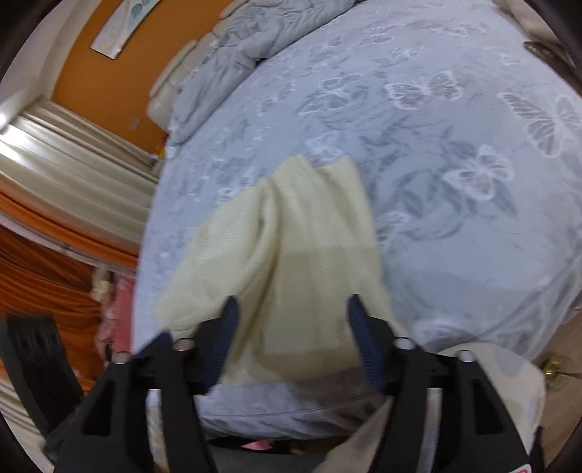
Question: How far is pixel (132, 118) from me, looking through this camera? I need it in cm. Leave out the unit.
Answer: 161.0

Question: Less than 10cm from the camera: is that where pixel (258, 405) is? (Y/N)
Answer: N

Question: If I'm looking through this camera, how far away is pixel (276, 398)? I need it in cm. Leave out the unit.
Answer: 20.0

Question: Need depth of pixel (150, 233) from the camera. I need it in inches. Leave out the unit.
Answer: 32.0

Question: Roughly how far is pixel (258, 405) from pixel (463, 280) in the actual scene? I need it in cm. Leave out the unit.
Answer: 24.4

